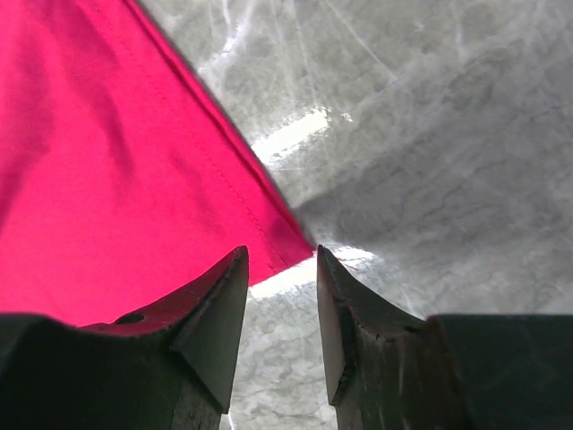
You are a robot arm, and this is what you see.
If the gripper moves 2 centimetres in the direction it points, is it still short of the cloth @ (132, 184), or not? Return a boolean. -> true
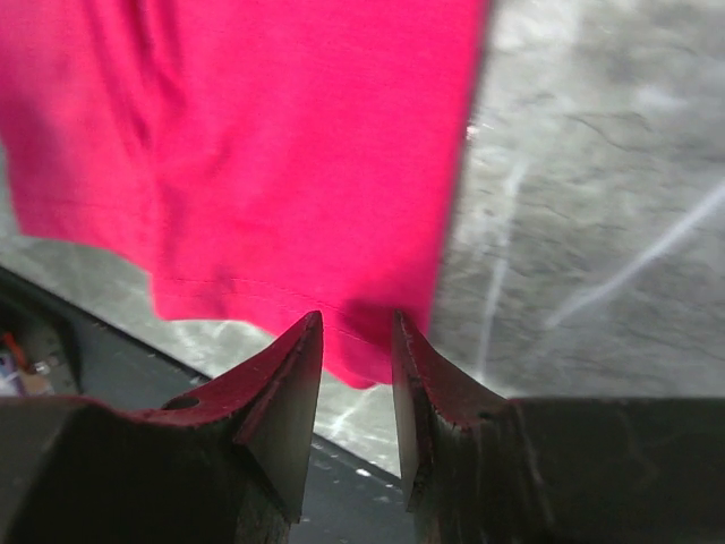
If the gripper moves 3 centimetres in the direction it points, is it still short of the cloth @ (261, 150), or not? Return a boolean. -> true
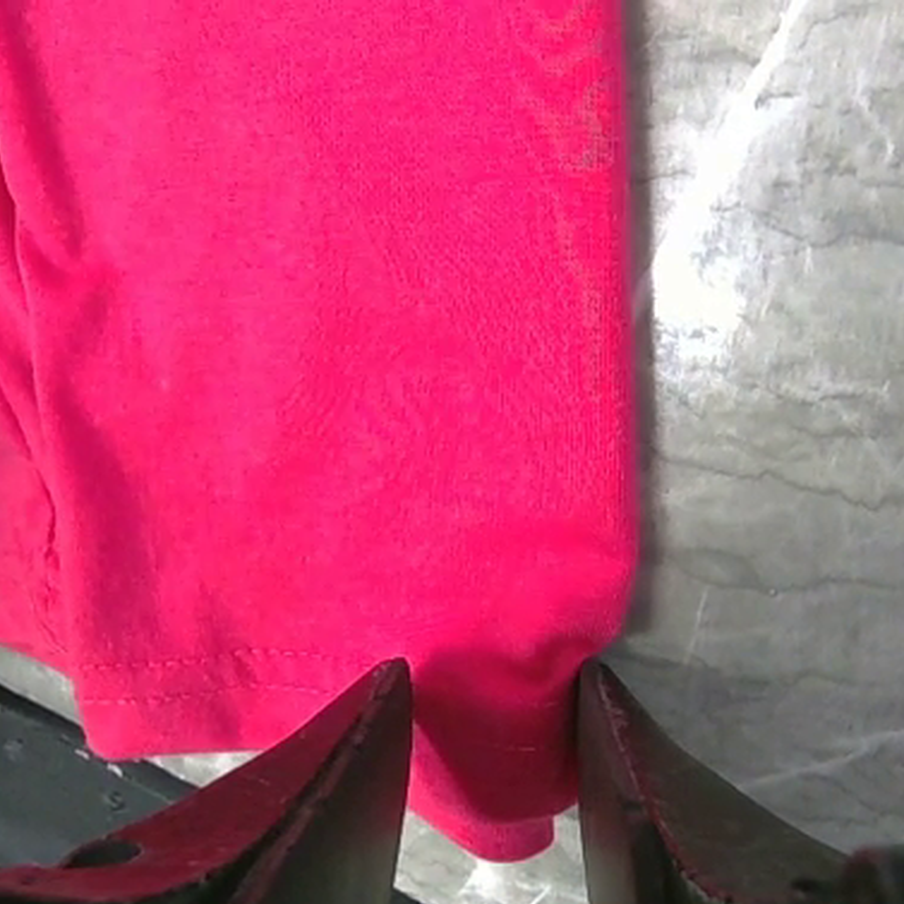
If the gripper moves 8 centimetres in the direction it points, is it still short of the cloth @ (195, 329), or not? Return a boolean. -> false
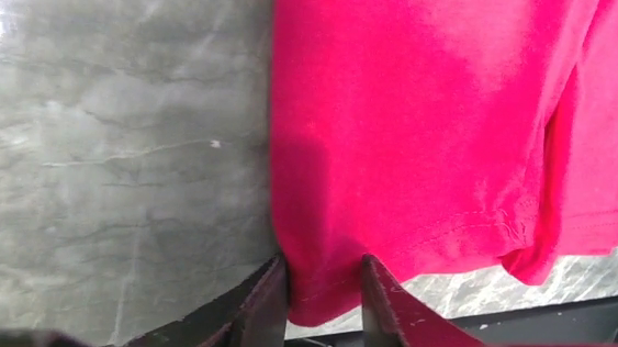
If the gripper moves 8 centimetres in the direction it points, is it still short of the cloth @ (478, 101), or not? Return a boolean. -> false
